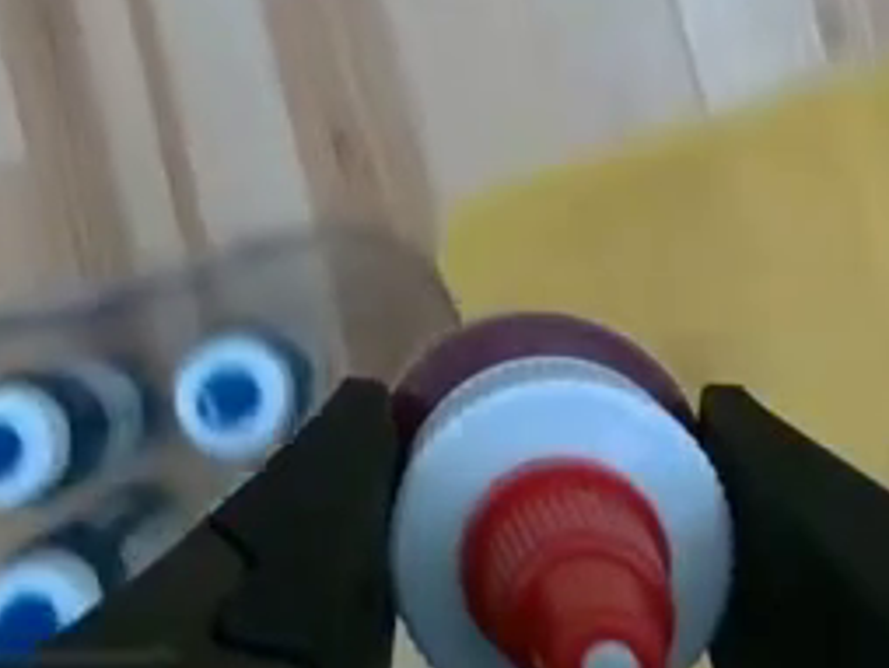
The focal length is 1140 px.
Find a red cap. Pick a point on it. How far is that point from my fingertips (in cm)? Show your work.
Where the fingertips would meet: pixel (546, 435), depth ~ 10.9 cm
Red cap: pixel (568, 596), depth ~ 7.3 cm
Ahead = object depth - fingertip depth = 7.3 - 10.9 = -3.6 cm
Right of the fingertips ~ -0.2 cm
Down from the fingertips ~ 0.4 cm
Straight-line distance = sqrt(ahead**2 + right**2 + down**2) = sqrt((-3.6)**2 + (-0.2)**2 + 0.4**2) = 3.6 cm
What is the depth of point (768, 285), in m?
0.373
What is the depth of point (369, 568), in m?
0.076
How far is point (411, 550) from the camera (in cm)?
8.5
